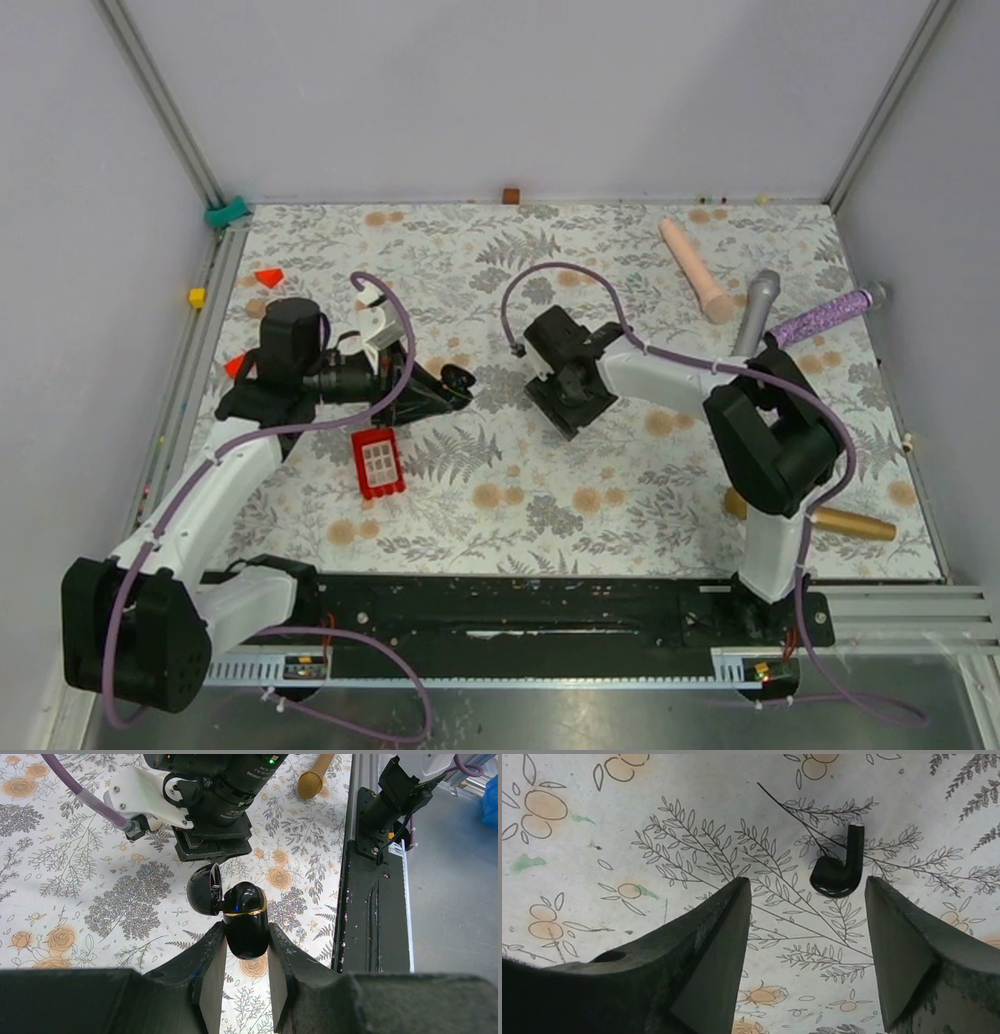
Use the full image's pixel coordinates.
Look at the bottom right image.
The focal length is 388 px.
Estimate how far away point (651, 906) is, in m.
0.157
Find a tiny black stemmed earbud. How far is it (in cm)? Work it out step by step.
Location: (837, 865)
Opposite edges: (828, 896), (856, 824)
Span in pixels = √((856 − 828)² + (896 − 824)²) = 77 px
Actual span ≈ 3.0 cm
Depth = focal length × actual span ÷ span in pixels = 388 × 3.0 ÷ 77 = 15.1 cm
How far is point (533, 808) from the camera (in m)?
0.128
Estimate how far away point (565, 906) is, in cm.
15.3
